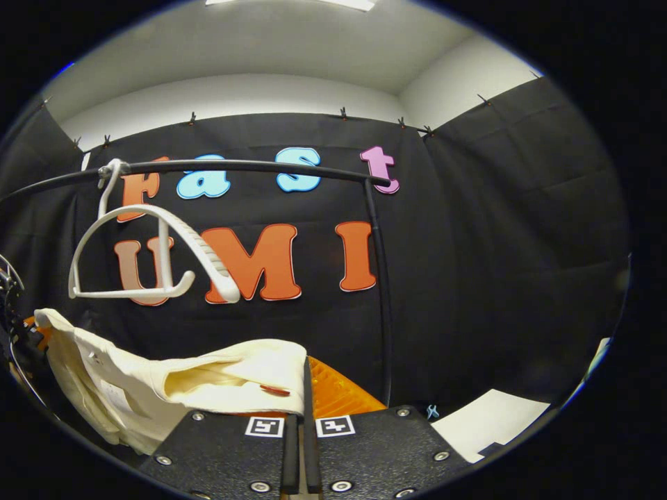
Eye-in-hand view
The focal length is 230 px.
Guess how far the black rail at pixel (240, 167) is from the lens.
Roughly 26.8 centimetres.
Depth-wise, the spot at (234, 215) or the black upright post at pixel (383, 292): which comes first?
The black upright post at pixel (383, 292).
From the camera's point of view, which is nearer: the spot at (385, 298) or the spot at (394, 139)?
The spot at (385, 298).
Report the depth value at the spot at (267, 162).
Roughly 29.1 centimetres.
In the actual world, the black upright post at pixel (383, 292) is how far from the black rail at pixel (240, 167)?
Roughly 30.3 centimetres.
The spot at (368, 356) — depth?
Roughly 90.6 centimetres.
